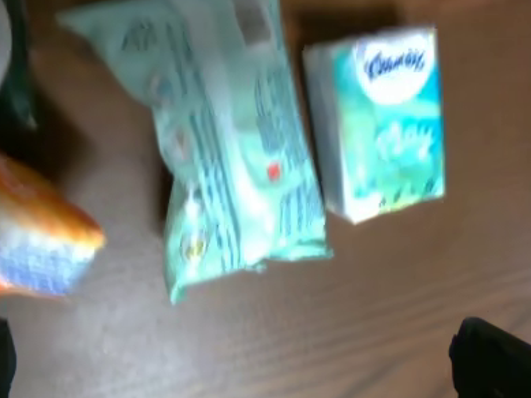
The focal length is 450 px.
Prompt: Which side of the small tissue pack at pixel (377, 121) would you tap to send it toward the middle of the picture, right or left?
A. right
B. left
Response: A. right

Prompt: If a gripper meant to grasp the leftmost of the pale green wipes pack at pixel (232, 146) or the small tissue pack at pixel (377, 121) in the image slipped onto the other one, which did it end up grasping?
A. the pale green wipes pack
B. the small tissue pack
Response: B. the small tissue pack

